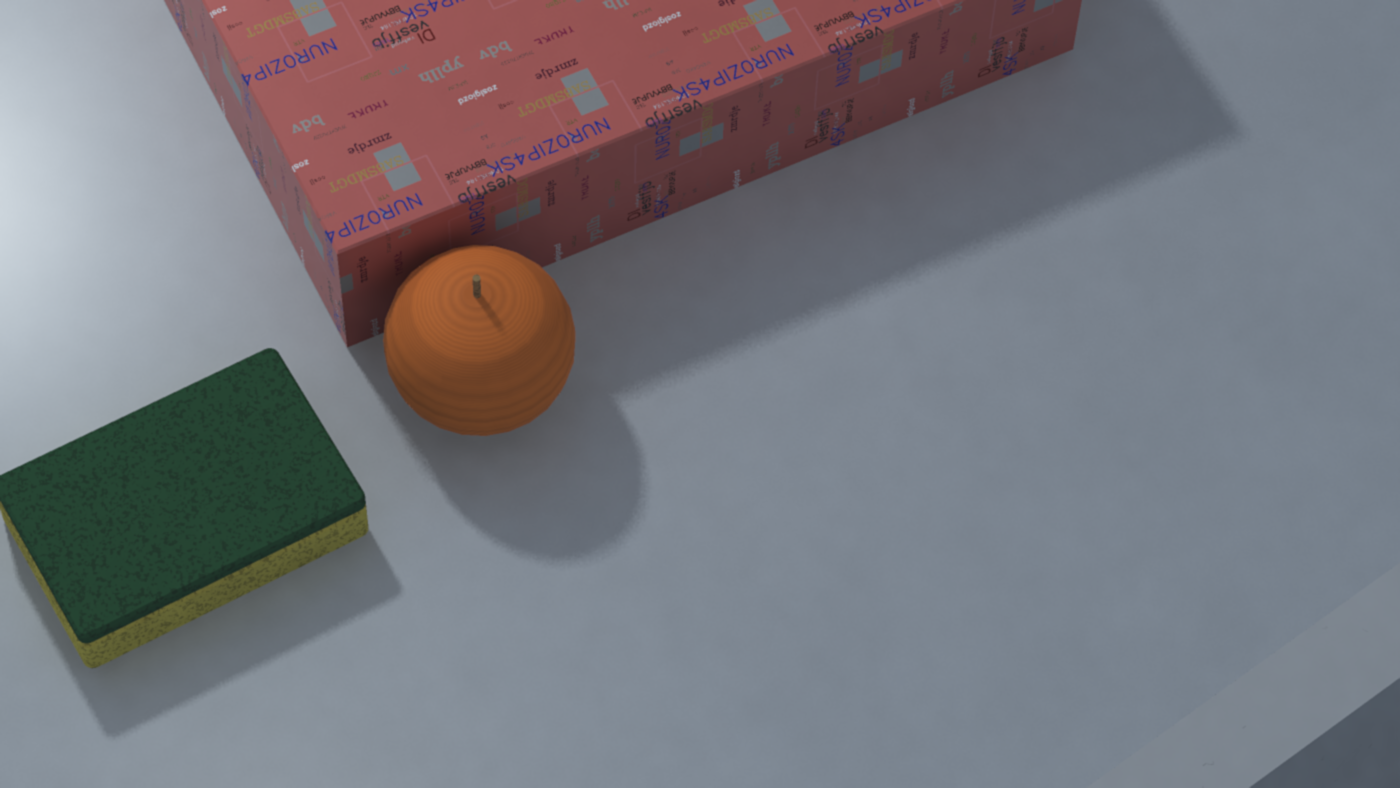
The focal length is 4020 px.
**How far off is the sponge at x=182, y=507 from whoever took this picture, in m? Answer in JSON.**
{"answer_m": 1.25}

**what is distance of the point at x=550, y=539 to the camera
Measure in m. Answer in JSON.**
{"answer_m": 1.27}

**how far between the sponge at x=182, y=507 and the point at x=373, y=74
Measure in m. Answer in JSON.**
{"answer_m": 0.15}

**How far away does the point at x=427, y=347 sit from the point where this was shot, in m? Answer in JSON.**
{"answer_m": 1.25}

**Find the distance between the point at x=1007, y=205 and the camera. Measure in m. Answer in JSON.**
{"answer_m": 1.34}

**At what distance from the camera does the point at x=373, y=74 appear, in m? Answer in JSON.**
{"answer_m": 1.29}

**What's the spatial distance between the point at x=550, y=539 and the point at x=1007, y=205, in m? Answer in JSON.**
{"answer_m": 0.20}

**how far away is the point at x=719, y=117 from the camera in this shot
Measure in m. Answer in JSON.**
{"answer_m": 1.30}

